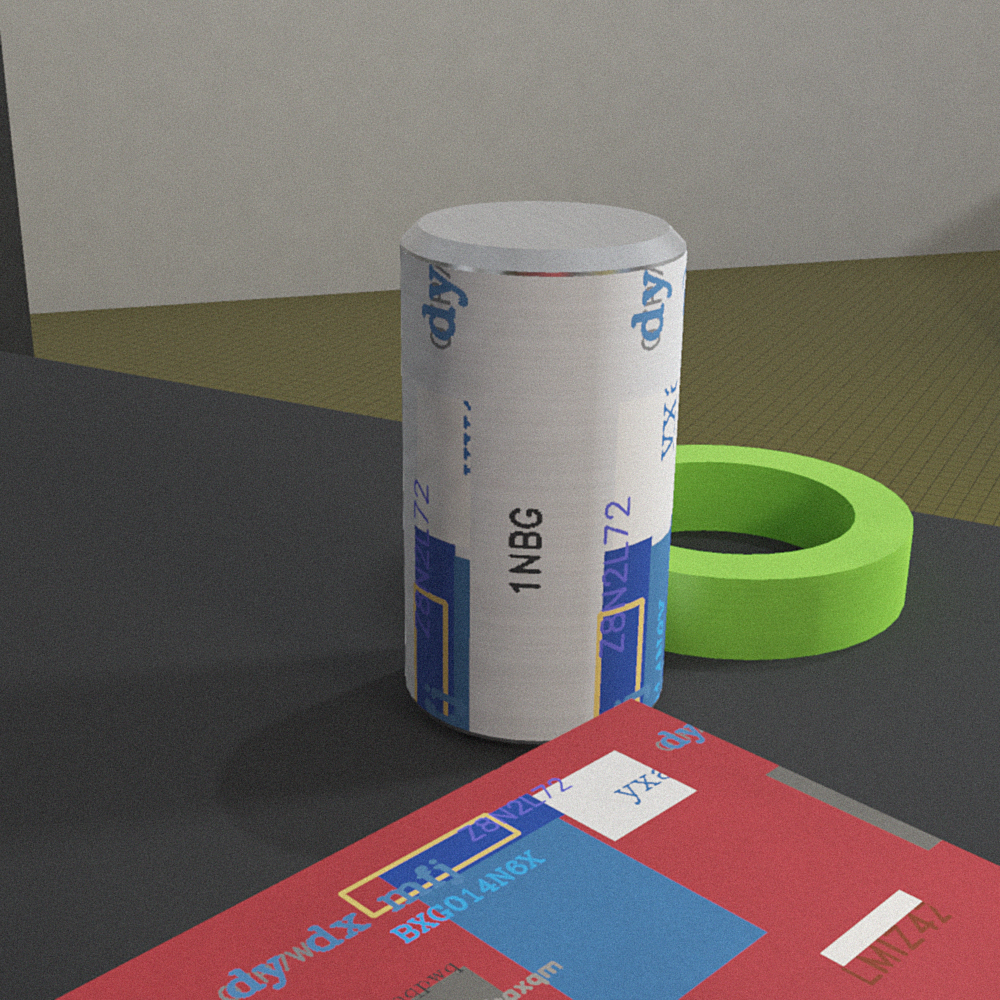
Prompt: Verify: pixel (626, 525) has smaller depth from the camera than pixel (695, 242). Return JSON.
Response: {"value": true}

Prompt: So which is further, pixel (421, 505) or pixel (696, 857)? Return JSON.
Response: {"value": "pixel (421, 505)"}

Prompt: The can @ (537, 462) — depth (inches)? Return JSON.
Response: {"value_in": 13.0}

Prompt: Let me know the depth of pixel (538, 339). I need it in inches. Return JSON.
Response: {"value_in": 12.6}

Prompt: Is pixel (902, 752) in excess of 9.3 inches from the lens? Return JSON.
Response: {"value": true}

